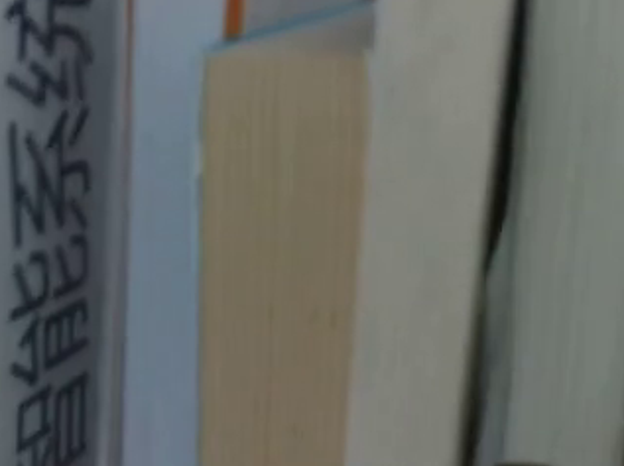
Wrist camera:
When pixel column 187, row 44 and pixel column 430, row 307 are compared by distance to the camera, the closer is pixel column 430, row 307.
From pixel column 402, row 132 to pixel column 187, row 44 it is 3.9 centimeters.
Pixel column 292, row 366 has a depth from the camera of 15.2 centimeters.
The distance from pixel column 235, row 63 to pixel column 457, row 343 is 4.7 centimeters.
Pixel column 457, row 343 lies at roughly 13.6 centimeters from the camera.
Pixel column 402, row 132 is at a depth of 13.7 centimeters.
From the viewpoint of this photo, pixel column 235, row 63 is 15.3 centimeters away.
